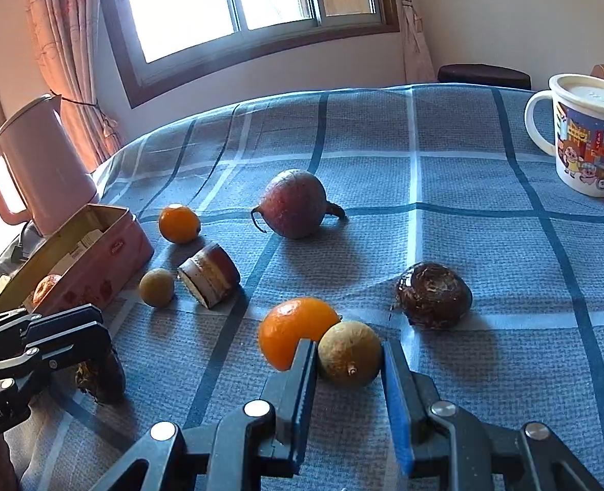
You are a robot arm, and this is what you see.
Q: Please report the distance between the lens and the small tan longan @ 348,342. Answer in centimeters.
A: I'd estimate 10.9 centimeters.
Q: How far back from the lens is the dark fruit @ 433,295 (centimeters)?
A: Roughly 14.0 centimeters from the viewpoint.
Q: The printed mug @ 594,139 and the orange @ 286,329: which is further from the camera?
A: That's the printed mug.
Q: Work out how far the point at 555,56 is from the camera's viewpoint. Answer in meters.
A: I'd estimate 1.303 meters.
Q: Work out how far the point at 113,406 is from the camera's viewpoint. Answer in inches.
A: Roughly 6.1 inches from the viewpoint.
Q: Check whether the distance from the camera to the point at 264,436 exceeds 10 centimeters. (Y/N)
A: N.
